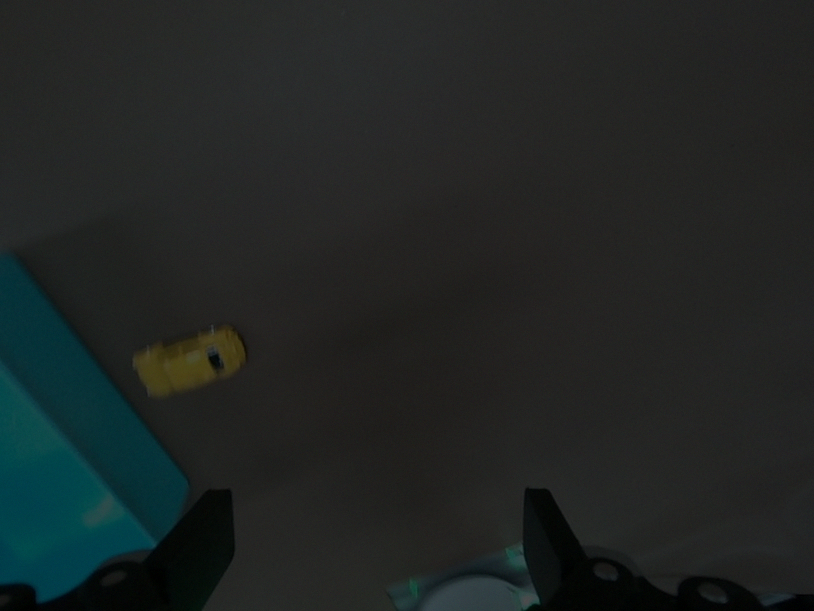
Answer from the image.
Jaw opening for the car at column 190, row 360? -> About 4.9cm
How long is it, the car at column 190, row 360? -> About 10.6cm
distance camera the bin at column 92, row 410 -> About 44.8cm
